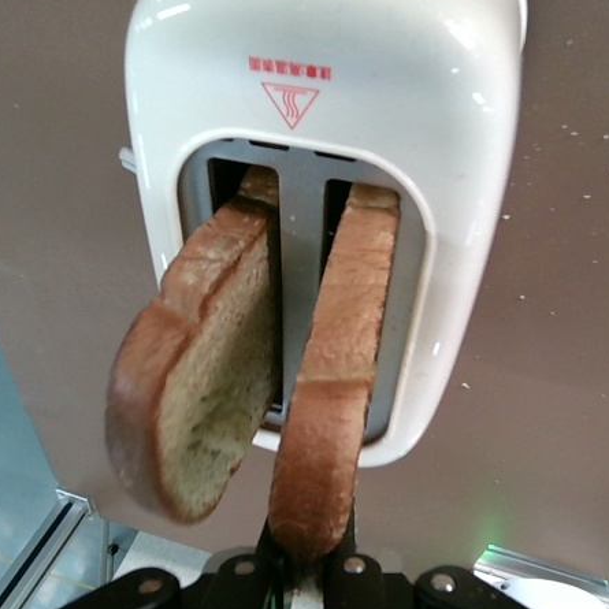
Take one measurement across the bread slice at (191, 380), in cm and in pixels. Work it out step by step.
Physical size ≈ 10.8 cm
Opposite edges: (135, 497), (275, 211)
Size in the image = √((275 − 135)² + (497 − 211)²) = 318 px
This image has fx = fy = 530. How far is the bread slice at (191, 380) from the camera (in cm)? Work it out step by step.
Depth = focal length × physical size ÷ size in the image = 530 × 10.8 ÷ 318 = 18.0 cm
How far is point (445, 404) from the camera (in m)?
0.46
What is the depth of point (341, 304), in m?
0.14
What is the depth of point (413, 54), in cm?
13.7
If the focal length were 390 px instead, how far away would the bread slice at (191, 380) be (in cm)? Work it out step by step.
Depth = focal length × physical size ÷ size in the image = 390 × 10.8 ÷ 318 = 13.2 cm
